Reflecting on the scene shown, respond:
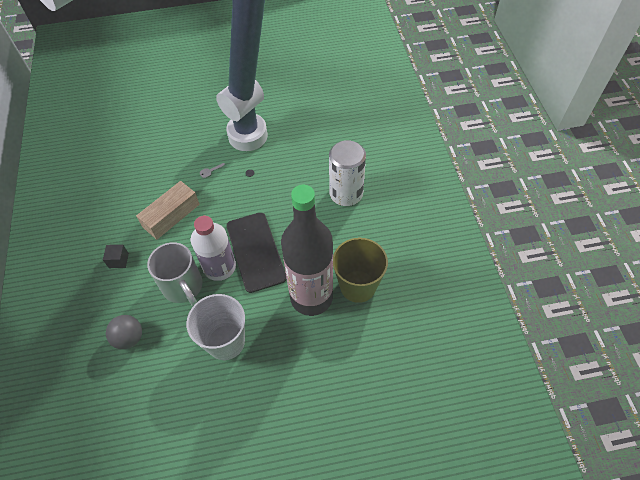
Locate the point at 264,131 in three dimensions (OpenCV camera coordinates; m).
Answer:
(-0.114, -0.224, 1.115)

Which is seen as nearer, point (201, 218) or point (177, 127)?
point (201, 218)

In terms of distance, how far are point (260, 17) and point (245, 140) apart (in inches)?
11.92

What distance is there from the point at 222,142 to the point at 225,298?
418 mm

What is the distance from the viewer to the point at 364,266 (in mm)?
957

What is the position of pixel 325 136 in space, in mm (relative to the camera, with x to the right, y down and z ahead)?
(12, -219, 1146)

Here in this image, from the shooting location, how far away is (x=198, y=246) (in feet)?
2.906

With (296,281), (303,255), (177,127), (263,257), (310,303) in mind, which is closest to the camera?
(303,255)

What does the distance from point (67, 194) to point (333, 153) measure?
1.791 ft

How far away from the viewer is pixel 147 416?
0.849 m

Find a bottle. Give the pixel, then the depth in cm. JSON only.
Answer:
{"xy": [308, 256], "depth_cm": 76.6}

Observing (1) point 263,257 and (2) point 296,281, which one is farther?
(1) point 263,257

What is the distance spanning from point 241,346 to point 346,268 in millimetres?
225

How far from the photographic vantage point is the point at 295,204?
695mm

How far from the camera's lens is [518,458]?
0.804 meters

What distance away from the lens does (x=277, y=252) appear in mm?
990

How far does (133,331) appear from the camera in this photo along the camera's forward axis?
87.6 cm

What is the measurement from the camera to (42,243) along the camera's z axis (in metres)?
1.022

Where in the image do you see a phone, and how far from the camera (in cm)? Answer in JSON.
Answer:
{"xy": [256, 252], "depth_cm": 99.1}
